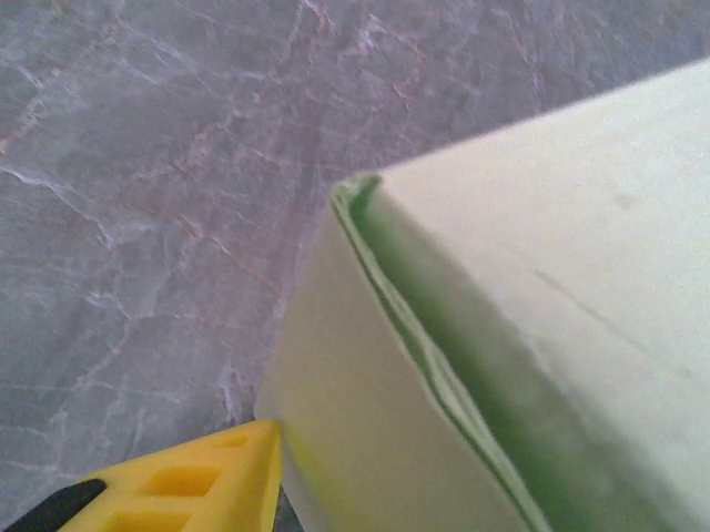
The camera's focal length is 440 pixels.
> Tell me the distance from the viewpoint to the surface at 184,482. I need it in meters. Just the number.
0.07
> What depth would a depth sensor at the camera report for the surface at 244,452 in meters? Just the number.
0.07
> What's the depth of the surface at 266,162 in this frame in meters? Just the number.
0.16
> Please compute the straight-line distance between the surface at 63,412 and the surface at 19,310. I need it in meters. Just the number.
0.03
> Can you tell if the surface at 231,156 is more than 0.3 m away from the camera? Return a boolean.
false
